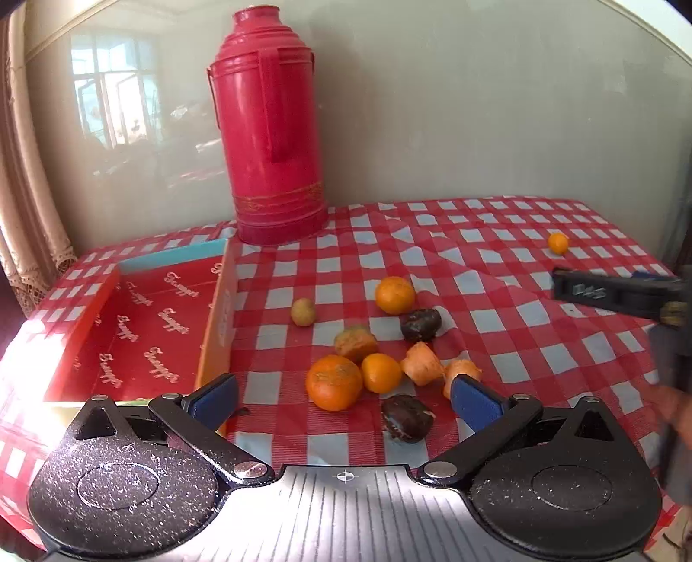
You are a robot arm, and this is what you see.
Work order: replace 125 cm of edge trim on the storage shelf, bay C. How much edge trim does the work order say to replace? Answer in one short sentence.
The work order says to replace 125 cm of edge trim.

Find the distance between the red open box at (143, 329) and the camera. [centimeters]
The red open box at (143, 329) lies at roughly 32.3 cm from the camera.

What's the distance from my viewpoint to the tall red thermos at (273, 130)? [centimeters]
The tall red thermos at (273, 130) appears at a camera distance of 34.9 cm.

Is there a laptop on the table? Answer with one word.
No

What's the camera's distance to the dark fruit at (407, 417)? [centimeters]
The camera sees the dark fruit at (407, 417) at a depth of 19.7 cm.

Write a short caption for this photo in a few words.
Fruit and vegetables on a checked table

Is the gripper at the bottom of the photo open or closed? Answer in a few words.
It is open.

closer one? the red checked tablecloth at (498, 260) / the small yellowish fruit at (303, 311)
Of the red checked tablecloth at (498, 260) and the small yellowish fruit at (303, 311), the camera is closer to the small yellowish fruit.

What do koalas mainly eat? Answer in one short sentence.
Koalas mainly eat eucalyptus leaves.

